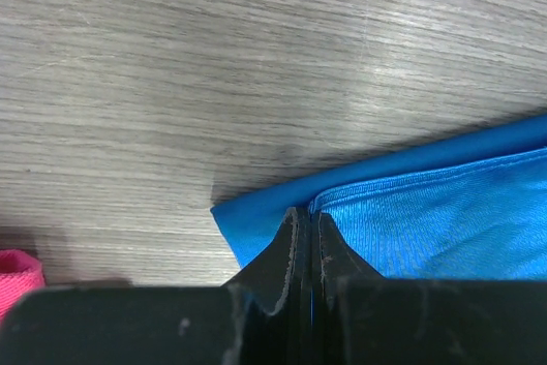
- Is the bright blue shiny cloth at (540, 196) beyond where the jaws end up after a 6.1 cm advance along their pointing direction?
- No
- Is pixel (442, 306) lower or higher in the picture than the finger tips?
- Lower
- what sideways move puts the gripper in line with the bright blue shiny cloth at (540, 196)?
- 10.4 cm right
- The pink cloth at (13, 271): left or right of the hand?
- Left
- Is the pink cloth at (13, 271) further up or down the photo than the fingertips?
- Down
